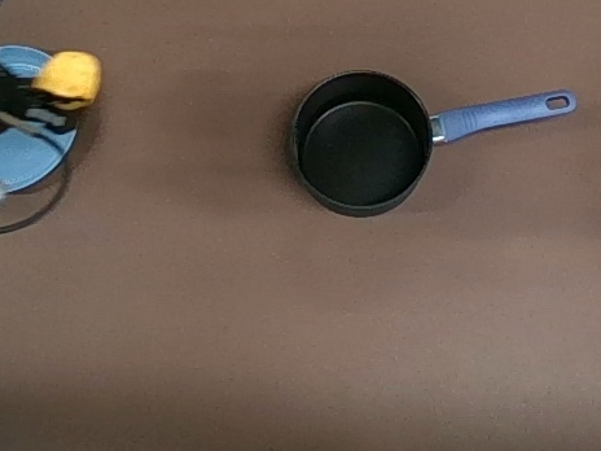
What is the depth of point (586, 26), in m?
1.144
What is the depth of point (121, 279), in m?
1.036
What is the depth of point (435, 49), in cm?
113.3
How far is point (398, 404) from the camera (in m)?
0.991
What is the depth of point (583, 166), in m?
1.082
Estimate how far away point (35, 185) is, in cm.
106.2
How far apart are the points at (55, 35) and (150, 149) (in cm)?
21.4
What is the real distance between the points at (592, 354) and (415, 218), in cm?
26.5
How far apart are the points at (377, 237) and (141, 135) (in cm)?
33.3
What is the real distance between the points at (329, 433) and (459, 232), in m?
0.284
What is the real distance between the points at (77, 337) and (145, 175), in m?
0.211
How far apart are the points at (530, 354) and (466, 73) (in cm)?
36.4
